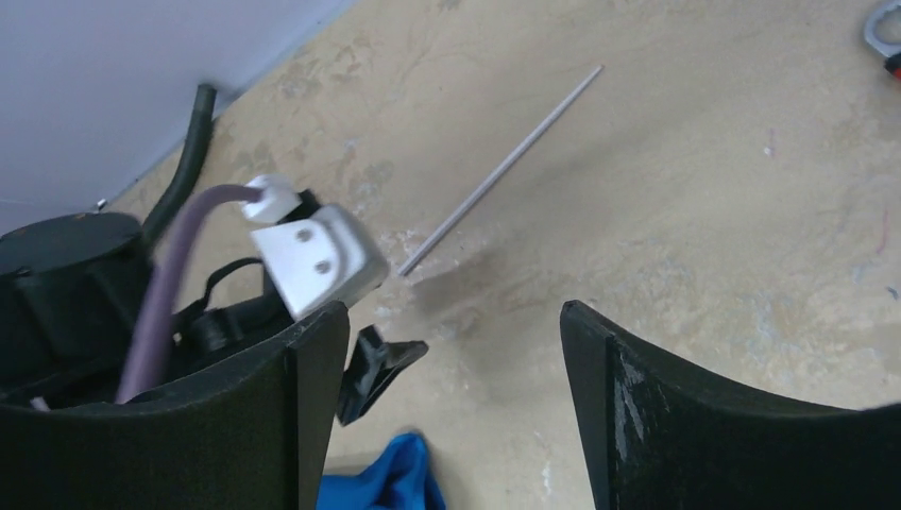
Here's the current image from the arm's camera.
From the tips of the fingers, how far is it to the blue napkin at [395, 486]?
approx. 291mm
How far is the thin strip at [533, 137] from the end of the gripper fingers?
approx. 239mm
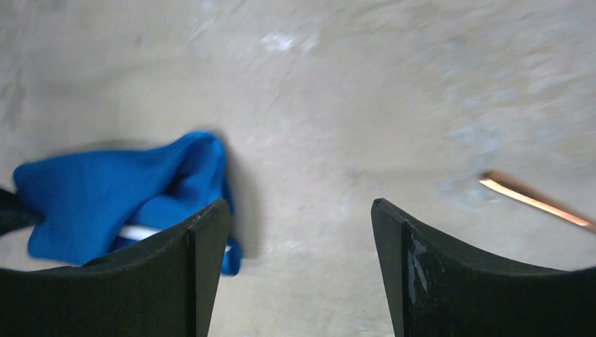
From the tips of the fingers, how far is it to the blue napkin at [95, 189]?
approx. 223mm
